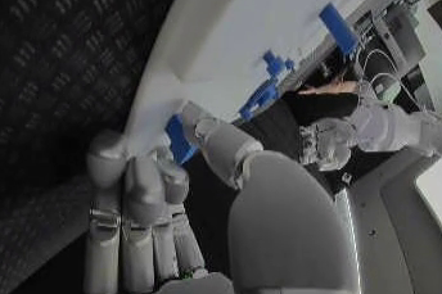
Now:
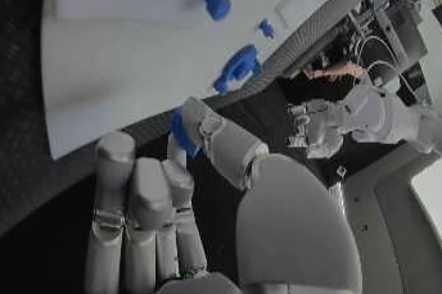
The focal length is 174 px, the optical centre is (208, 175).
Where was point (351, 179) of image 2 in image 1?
[357, 184]
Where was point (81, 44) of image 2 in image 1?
[173, 94]
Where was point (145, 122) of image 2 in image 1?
hidden
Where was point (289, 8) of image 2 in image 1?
[308, 44]
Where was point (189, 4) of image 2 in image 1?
[254, 66]
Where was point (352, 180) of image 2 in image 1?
[358, 186]
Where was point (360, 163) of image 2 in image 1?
[365, 169]
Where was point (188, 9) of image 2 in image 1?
[252, 69]
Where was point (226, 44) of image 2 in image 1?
[258, 81]
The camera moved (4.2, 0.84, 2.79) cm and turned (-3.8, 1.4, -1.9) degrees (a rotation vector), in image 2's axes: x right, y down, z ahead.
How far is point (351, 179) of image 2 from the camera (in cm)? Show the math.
In image 1: (357, 184)
Lens distortion: too large to triangulate
Depth by eye ≈ 246.4 cm
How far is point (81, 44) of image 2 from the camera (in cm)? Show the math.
In image 1: (173, 94)
Lens distortion: too large to triangulate
Depth by eye ≈ 6.3 cm
